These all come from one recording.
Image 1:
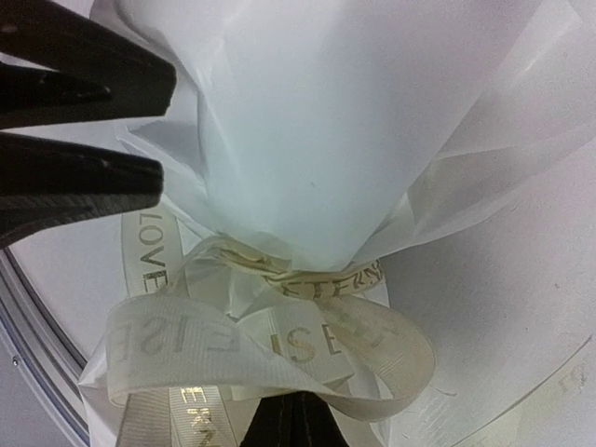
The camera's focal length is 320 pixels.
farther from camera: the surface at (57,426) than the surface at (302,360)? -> yes
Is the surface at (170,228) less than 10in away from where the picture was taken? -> yes
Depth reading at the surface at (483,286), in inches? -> 5.0
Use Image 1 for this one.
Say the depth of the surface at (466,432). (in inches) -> 4.9
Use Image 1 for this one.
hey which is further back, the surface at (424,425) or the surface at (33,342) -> surface at (33,342)
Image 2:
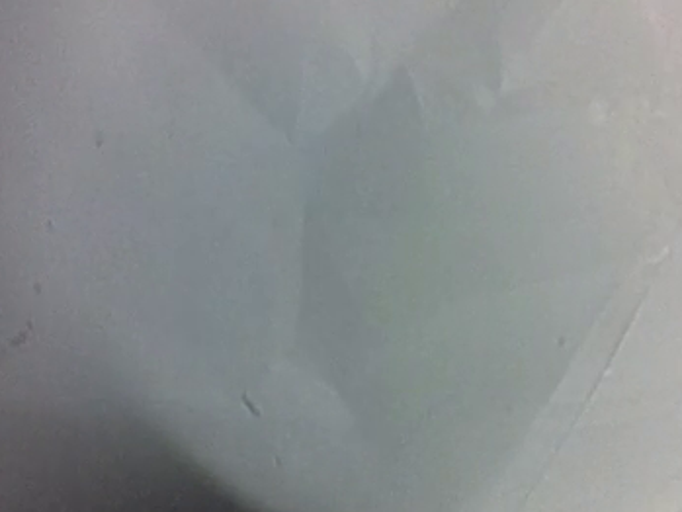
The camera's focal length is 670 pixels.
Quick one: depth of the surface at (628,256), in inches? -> 4.5
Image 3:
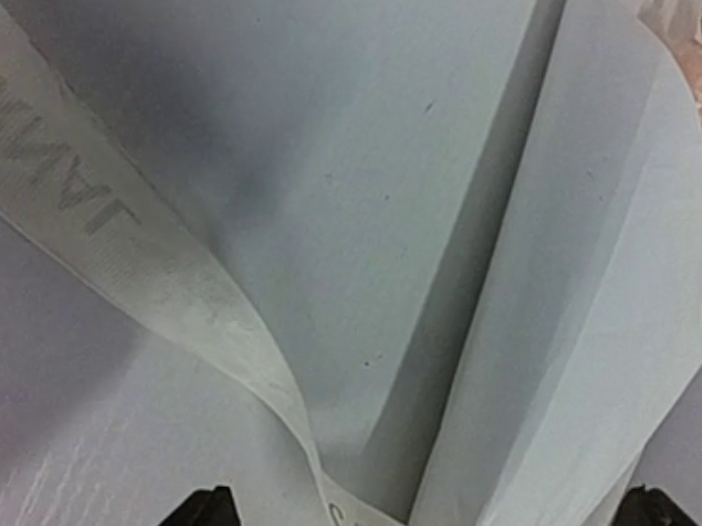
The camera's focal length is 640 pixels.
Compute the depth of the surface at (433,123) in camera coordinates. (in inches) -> 7.0
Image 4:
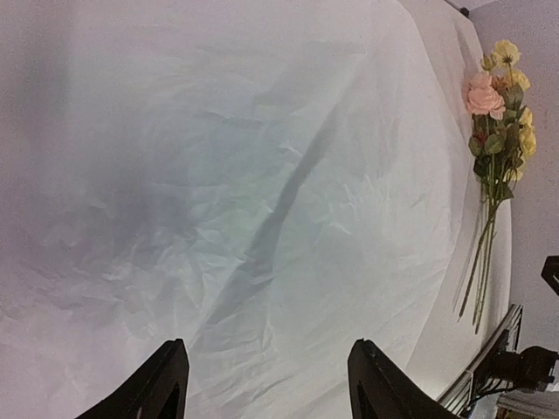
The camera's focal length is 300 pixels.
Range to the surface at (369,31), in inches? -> 11.1
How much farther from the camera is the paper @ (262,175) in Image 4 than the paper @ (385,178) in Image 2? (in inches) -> 4.6
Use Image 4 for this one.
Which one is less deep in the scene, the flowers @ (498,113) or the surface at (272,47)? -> surface at (272,47)
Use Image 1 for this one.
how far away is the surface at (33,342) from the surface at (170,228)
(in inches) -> 9.9
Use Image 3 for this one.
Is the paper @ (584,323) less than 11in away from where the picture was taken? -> yes
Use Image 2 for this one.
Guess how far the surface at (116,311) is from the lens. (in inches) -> 3.2
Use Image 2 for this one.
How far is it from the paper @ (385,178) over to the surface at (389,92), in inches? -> 0.5
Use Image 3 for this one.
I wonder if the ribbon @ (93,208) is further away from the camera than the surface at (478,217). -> no
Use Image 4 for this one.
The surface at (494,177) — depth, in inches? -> 16.2
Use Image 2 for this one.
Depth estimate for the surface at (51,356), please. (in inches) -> 3.1
